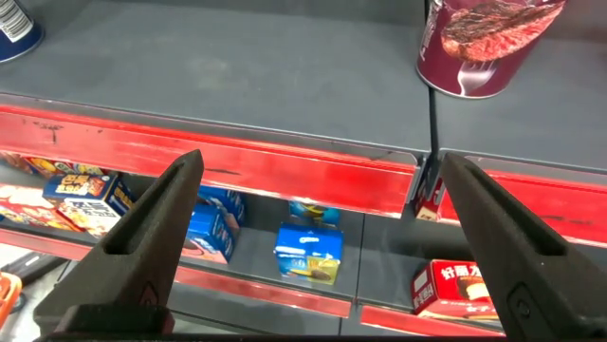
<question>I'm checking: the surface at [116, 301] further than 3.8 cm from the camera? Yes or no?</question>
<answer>Yes</answer>
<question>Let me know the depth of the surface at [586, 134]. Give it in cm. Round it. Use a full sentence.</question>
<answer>The surface at [586, 134] is at a depth of 20 cm.</answer>
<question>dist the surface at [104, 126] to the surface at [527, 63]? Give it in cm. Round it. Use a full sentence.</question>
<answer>distance from the surface at [104, 126] to the surface at [527, 63] is roughly 32 cm</answer>
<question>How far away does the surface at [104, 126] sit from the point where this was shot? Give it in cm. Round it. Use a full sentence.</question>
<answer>The camera sees the surface at [104, 126] at a depth of 22 cm.</answer>
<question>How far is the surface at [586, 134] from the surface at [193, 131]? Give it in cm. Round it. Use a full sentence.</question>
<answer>The real-world distance between the surface at [586, 134] and the surface at [193, 131] is approximately 26 cm.</answer>
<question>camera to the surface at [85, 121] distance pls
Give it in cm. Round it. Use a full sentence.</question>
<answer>In camera coordinates, the surface at [85, 121] has a depth of 23 cm.</answer>
